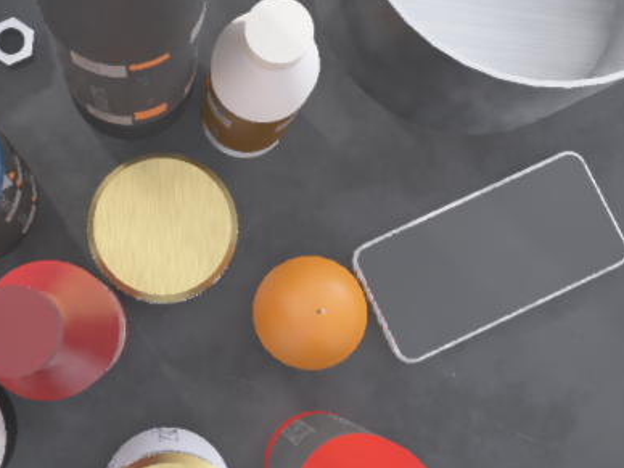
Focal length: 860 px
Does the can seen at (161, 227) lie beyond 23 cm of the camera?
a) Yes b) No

a

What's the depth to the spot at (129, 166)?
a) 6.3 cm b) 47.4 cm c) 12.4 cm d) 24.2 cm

b

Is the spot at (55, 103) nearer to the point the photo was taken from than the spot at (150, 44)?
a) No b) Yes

a

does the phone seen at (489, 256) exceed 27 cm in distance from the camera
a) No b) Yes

b

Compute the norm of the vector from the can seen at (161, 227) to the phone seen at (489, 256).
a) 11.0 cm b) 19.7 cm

b

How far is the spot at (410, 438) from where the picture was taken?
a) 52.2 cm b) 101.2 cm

a

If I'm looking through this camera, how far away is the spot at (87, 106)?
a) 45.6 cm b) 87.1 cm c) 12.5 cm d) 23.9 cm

a

